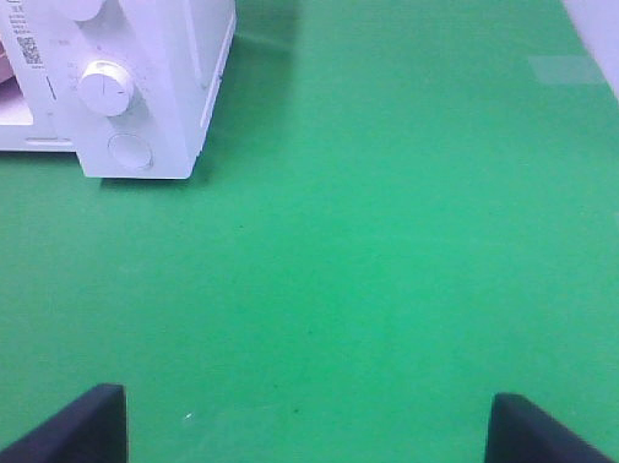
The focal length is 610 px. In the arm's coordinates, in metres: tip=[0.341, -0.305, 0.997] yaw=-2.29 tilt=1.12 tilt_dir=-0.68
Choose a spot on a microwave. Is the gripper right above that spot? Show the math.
Microwave: pixel (166, 75)
Spot straight below the gripper: below the image
Offset right in the image ~ -0.109 m
Offset up in the image ~ 0.351 m
Image right, in the arm's axes = (cos(yaw), sin(yaw)) = (cos(-2.29), sin(-2.29)) = (-0.659, -0.752)
Image up, in the arm's axes = (-sin(yaw), cos(yaw)) = (0.752, -0.659)
Move = offset right * image right + offset up * image up = -0.109 * (-0.659, -0.752) + 0.351 * (0.752, -0.659) = (0.336, -0.149) m
Target = tip + move = (0.341, -0.305) + (0.336, -0.149) = (0.677, -0.454) m
Distance to move = sqrt(0.336**2 + (-0.149)**2) = 0.368 m
Lined up (within 0.02 m)? 0.368 >= 0.02, so no
